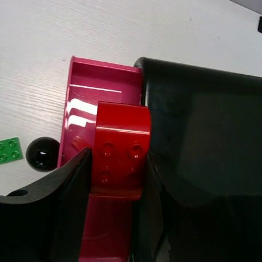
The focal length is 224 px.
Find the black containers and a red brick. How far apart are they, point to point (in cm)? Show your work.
Black containers: at (219, 148), depth ~ 19.5 cm
Red brick: at (119, 142), depth ~ 13.1 cm
Difference across the image ~ 8.5 cm
Depth difference = 19.5 - 13.1 = 6.4 cm
Distance = sqrt(difference across the image**2 + depth difference**2) = sqrt(8.5**2 + 6.4**2) = 10.6 cm
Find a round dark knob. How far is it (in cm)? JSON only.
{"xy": [41, 153], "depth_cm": 18.5}
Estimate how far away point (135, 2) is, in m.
0.381
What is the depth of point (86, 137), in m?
0.199
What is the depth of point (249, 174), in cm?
20.0
